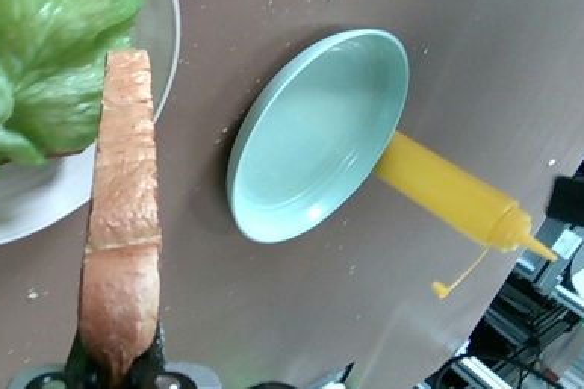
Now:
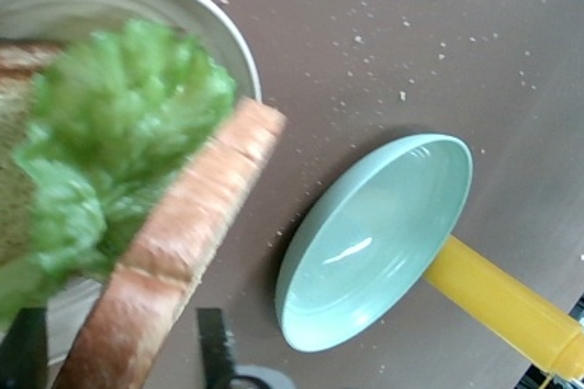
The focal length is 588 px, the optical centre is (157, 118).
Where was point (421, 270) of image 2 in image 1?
[371, 166]
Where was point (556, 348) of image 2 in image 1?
[490, 224]
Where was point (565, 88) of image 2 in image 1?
out of view
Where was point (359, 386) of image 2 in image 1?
[331, 286]
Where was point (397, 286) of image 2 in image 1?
[349, 182]
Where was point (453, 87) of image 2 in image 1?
out of view
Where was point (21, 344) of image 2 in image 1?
on the gripper
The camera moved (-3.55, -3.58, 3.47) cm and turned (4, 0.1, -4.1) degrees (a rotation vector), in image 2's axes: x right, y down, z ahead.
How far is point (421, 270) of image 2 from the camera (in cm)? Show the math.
Same point in image 1: (371, 166)
Lens distortion: small
Without the rotation = (371, 166) rotated by (-4, -0.1, 4.1) degrees = (366, 223)
Shift in x = 366 - 421 = -55 px
Pixels from centre = 366 - 157 = 209 px
Depth = (focal length * move right - pixels from centre * move ahead) / shift = (588 * (-3.55) - 209 * 3.47) / (-55) = (-2087.4 - 725.23) / (-55) = -2812.63 / (-55) = 51.1 cm
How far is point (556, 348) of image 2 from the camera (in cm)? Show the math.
Same point in image 1: (490, 224)
Lens distortion: small
Without the rotation = (490, 224) rotated by (-4, -0.1, 4.1) degrees = (484, 291)
Shift in x = 484 - 556 = -72 px
Pixels from centre = 484 - 157 = 327 px
Depth = (focal length * move right - pixels from centre * move ahead) / shift = (588 * (-3.55) - 327 * 3.47) / (-72) = (-2087.4 - 1134.69) / (-72) = -3222.09 / (-72) = 44.8 cm
